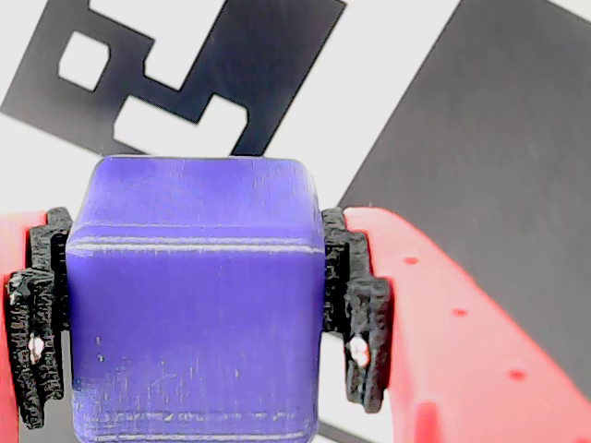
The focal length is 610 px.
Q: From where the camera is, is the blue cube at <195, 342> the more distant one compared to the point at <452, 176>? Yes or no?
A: no
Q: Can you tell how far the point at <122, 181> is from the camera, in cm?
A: 11.7
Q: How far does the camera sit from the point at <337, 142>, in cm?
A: 15.4
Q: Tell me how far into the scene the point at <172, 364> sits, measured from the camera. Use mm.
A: 108
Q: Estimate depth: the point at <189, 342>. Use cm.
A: 10.7
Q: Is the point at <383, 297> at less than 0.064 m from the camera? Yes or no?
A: no
